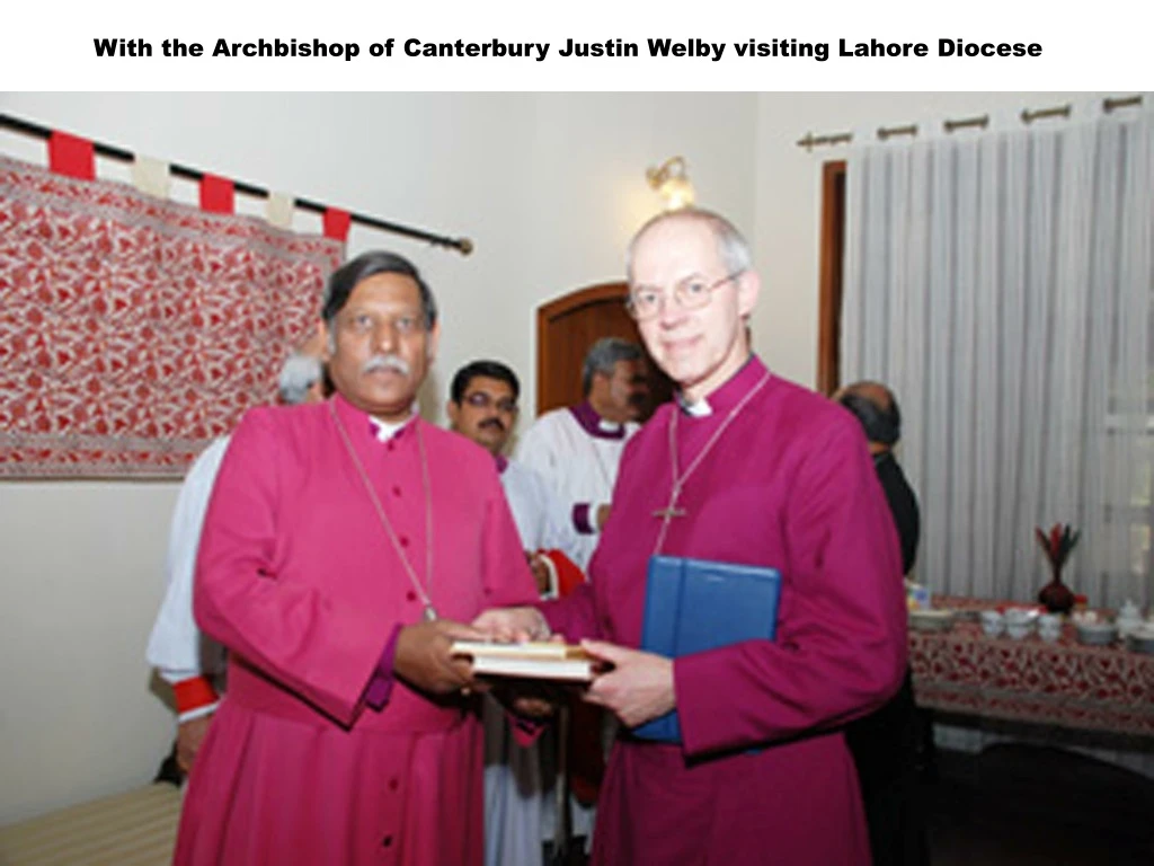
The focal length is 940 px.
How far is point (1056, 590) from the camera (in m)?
4.227
